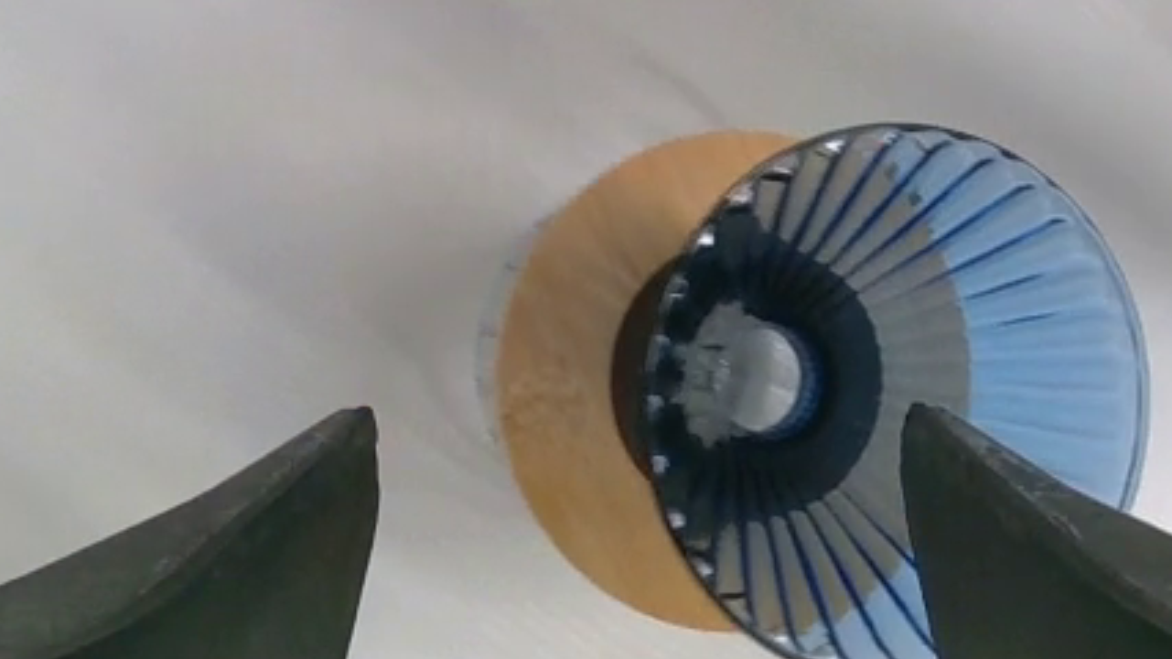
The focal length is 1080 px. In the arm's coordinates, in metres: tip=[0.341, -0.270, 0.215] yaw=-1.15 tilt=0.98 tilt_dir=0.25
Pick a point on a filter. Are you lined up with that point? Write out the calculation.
Filter: at (786, 446)
Going straight down, the gripper lands at: (535, 412)
Offset right in the image ~ 0.059 m
Offset up in the image ~ -0.008 m
Image right, in the arm's axes = (cos(yaw), sin(yaw)) = (cos(-1.15), sin(-1.15)) = (0.408, -0.913)
Image up, in the arm's axes = (-sin(yaw), cos(yaw)) = (0.913, 0.408)
Move = offset right * image right + offset up * image up = 0.059 * (0.408, -0.913) + (-0.008) * (0.913, 0.408) = (0.017, -0.057) m
Target = tip + move = (0.341, -0.270) + (0.017, -0.057) = (0.358, -0.327) m
Distance to move = sqrt(0.017**2 + (-0.057)**2) = 0.059 m
Lined up (within 0.02 m)? 0.059 >= 0.02, so no
